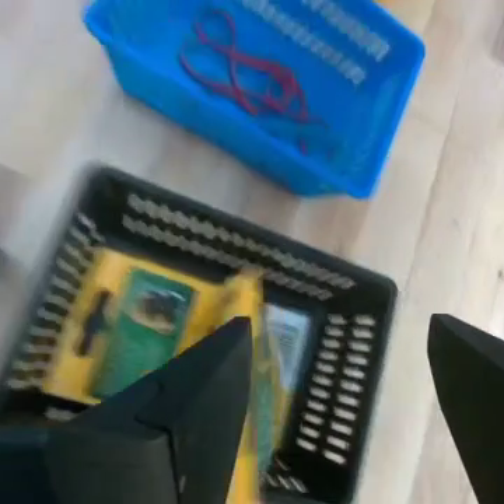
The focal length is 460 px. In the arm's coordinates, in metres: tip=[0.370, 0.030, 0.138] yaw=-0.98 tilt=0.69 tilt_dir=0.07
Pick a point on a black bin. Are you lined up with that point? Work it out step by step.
Black bin: pixel (132, 217)
Spot straight below the gripper: (218, 353)
Gap right in the picture ≈ -0.050 m
Gap up in the picture ≈ 0.059 m
Picture right, in the arm's axes = (cos(yaw), sin(yaw)) = (cos(-0.98), sin(-0.98)) = (0.557, -0.830)
Picture up, in the arm's axes = (-sin(yaw), cos(yaw)) = (0.830, 0.557)
Move = gap right × picture right + gap up × picture up = -0.050 × (0.557, -0.830) + 0.059 × (0.830, 0.557) = (0.021, 0.074) m
New position = tip + move = (0.370, 0.030) + (0.021, 0.074) = (0.391, 0.104) m
Length of the move = √(0.021² + 0.074²) = 0.077 m
Lined up (within 0.02 m)? 0.077 ≥ 0.02, so no
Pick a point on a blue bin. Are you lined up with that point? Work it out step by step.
Blue bin: pixel (350, 53)
Spot straight below the gripper: (218, 353)
Gap right in the picture ≈ 0.068 m
Gap up in the picture ≈ 0.184 m
Picture right, in the arm's axes = (cos(yaw), sin(yaw)) = (cos(-0.98), sin(-0.98)) = (0.557, -0.830)
Picture up, in the arm's axes = (-sin(yaw), cos(yaw)) = (0.830, 0.557)
Move = gap right × picture right + gap up × picture up = 0.068 × (0.557, -0.830) + 0.184 × (0.830, 0.557) = (0.191, 0.046) m
New position = tip + move = (0.370, 0.030) + (0.191, 0.046) = (0.561, 0.076) m
Length of the move = √(0.191² + 0.046²) = 0.196 m
Lined up (within 0.02 m)? 0.196 ≥ 0.02, so no
